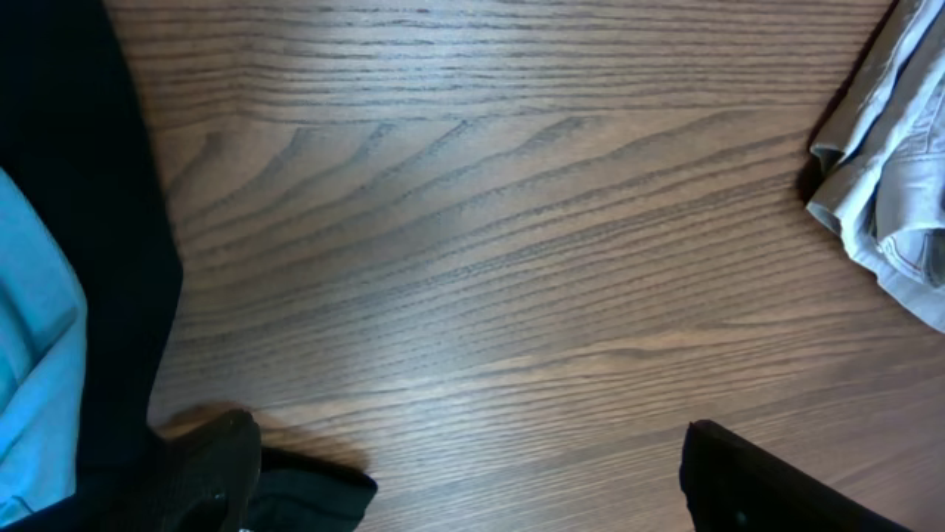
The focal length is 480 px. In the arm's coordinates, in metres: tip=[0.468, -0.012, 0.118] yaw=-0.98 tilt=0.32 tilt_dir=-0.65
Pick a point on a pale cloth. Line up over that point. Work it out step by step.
Pale cloth: at (877, 201)
Spot straight below the gripper: (387, 248)
Gap right in the image ~ 0.272 m
Gap up in the image ~ 0.009 m
Image right, in the arm's axes = (cos(yaw), sin(yaw)) = (cos(-0.98), sin(-0.98)) = (0.557, -0.830)
Image up, in the arm's axes = (-sin(yaw), cos(yaw)) = (0.830, 0.557)
Move = gap right * image right + gap up * image up = 0.272 * (0.557, -0.830) + 0.009 * (0.830, 0.557) = (0.159, -0.221) m
New position = tip + move = (0.468, -0.012) + (0.159, -0.221) = (0.627, -0.233) m
Distance to move = sqrt(0.159**2 + (-0.221)**2) = 0.272 m
Lined up before the move (within 0.02 m)? 0.272 >= 0.02, so no
